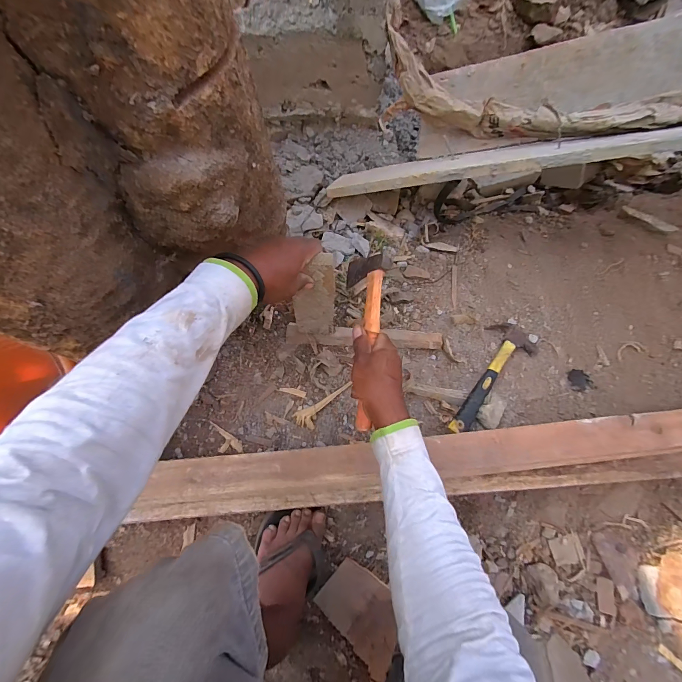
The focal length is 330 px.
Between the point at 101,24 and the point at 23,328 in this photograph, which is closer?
the point at 101,24

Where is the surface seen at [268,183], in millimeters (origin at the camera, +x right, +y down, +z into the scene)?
(-100, -218, 458)

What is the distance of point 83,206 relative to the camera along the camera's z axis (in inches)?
11.56

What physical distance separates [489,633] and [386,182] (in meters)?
0.675

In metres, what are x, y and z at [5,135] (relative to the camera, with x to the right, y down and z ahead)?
(-0.227, -0.139, 0.224)

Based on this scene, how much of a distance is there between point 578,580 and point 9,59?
1.020 m

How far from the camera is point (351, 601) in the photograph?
0.614 meters

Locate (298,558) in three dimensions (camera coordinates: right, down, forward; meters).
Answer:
(-0.074, 0.379, 0.577)

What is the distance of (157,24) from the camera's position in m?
0.239

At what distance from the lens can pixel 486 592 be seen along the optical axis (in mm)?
294

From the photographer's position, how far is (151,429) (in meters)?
0.267

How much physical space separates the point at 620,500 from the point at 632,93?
78.2 cm

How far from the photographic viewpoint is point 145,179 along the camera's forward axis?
306 millimetres

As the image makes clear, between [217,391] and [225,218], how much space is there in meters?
0.392

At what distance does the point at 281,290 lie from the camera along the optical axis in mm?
378

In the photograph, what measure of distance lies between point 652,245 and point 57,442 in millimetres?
1097

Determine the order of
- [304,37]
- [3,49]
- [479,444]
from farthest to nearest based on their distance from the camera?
[304,37] > [479,444] > [3,49]

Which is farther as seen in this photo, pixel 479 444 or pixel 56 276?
pixel 479 444

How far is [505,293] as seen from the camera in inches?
28.53

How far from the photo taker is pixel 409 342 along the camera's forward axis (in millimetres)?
666

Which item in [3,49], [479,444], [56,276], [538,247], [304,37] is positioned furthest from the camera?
[538,247]

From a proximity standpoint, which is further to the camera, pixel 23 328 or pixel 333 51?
pixel 333 51

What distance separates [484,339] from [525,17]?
3.558 ft
